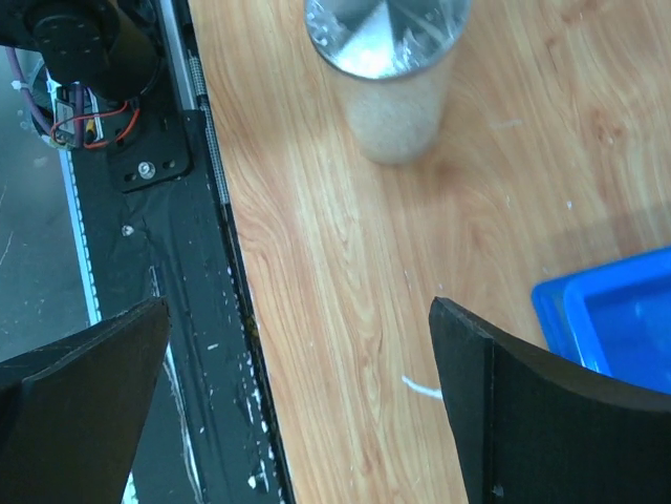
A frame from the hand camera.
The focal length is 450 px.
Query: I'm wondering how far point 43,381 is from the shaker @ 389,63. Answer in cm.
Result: 16 cm
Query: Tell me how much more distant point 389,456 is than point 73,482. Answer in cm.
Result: 23 cm
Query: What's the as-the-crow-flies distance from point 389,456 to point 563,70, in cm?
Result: 30 cm
